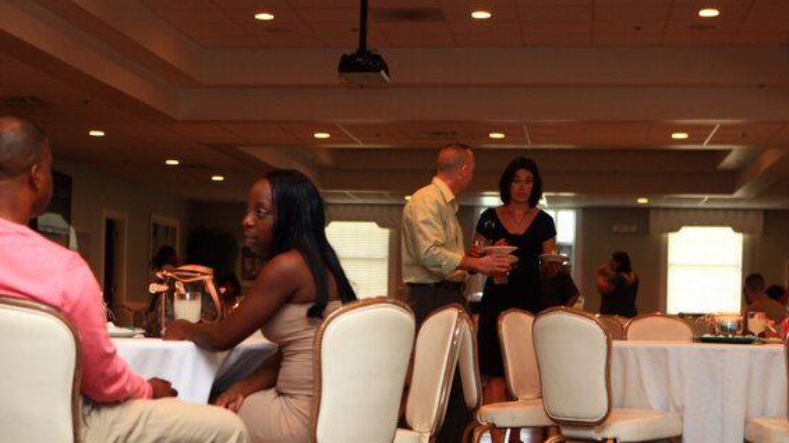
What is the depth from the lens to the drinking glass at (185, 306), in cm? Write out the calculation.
Opposite edges: (189, 292), (190, 322)
Physical size across the line of sight ≈ 9.7 cm
Apparent size = √((190 - 189)² + (322 - 292)²) = 30 px
Focal length ≈ 1260 px
Depth = focal length · physical size / apparent size = 1260 · 9.7 / 30 = 407.4 cm
